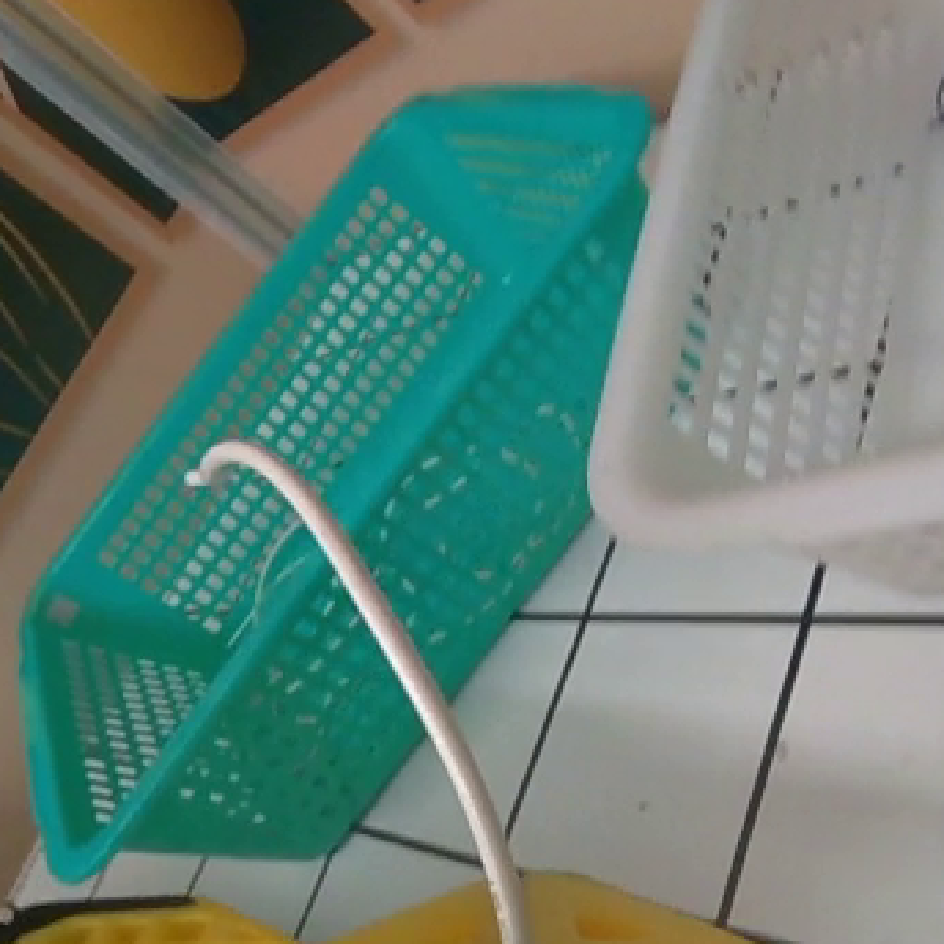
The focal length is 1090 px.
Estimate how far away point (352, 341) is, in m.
0.593
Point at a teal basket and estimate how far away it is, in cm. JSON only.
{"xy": [212, 701], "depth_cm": 36.8}
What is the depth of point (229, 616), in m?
0.610
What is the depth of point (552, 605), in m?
0.438
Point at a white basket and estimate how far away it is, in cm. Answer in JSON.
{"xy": [882, 371], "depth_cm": 35.7}
